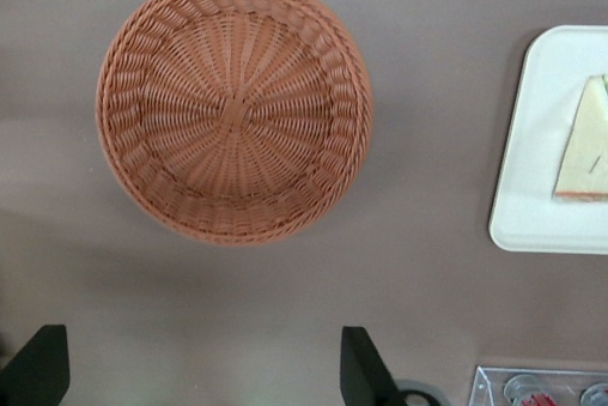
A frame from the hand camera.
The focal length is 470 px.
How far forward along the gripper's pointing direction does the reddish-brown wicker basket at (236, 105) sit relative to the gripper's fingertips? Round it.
Roughly 38 centimeters.
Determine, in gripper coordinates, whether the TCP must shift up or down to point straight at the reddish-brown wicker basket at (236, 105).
Up.
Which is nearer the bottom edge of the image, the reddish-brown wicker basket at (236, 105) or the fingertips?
The fingertips.
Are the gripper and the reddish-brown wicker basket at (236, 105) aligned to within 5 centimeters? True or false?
False.
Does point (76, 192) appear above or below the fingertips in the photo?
Above.
